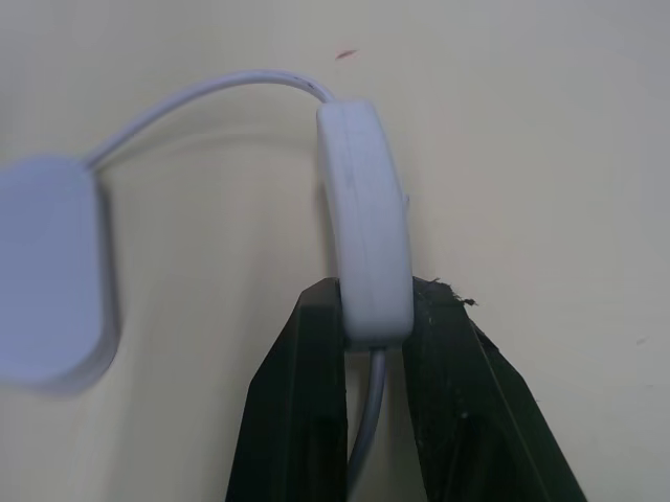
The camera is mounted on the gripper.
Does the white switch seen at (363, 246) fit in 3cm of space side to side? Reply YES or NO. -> YES
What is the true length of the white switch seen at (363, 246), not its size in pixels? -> roughly 5.2cm
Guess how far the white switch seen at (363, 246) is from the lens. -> roughly 7.7cm
